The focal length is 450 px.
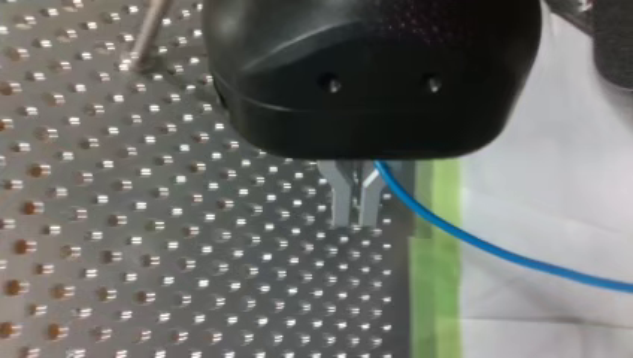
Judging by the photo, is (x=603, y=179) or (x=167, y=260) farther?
(x=603, y=179)

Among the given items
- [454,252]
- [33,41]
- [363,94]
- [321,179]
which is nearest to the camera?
[363,94]

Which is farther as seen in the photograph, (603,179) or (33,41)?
(603,179)

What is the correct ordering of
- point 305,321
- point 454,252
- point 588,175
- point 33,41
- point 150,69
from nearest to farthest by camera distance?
1. point 33,41
2. point 150,69
3. point 305,321
4. point 454,252
5. point 588,175

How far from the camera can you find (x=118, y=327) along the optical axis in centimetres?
24.3

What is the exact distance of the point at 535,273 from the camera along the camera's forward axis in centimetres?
44.5

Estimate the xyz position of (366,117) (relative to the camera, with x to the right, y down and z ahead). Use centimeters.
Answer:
(0.8, -1.4, 8.6)

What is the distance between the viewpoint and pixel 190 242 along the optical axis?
27.1 cm

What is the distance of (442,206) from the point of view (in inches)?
15.33

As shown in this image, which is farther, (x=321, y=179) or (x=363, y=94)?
(x=321, y=179)

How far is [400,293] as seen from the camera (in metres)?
0.347

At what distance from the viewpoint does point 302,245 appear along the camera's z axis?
310 mm

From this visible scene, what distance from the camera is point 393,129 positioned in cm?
8.8

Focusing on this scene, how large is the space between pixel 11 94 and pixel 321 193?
192 mm

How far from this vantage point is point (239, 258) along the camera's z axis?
28.5cm

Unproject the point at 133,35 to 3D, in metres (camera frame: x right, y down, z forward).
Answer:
(-0.114, -0.096, 0.277)

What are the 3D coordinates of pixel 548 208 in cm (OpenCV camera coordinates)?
(24.1, 1.6, 48.3)

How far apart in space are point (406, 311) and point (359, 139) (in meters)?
0.282

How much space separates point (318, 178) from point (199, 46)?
119 millimetres

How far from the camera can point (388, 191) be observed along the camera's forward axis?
361 millimetres

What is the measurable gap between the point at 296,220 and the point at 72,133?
144mm

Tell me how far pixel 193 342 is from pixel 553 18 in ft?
1.872
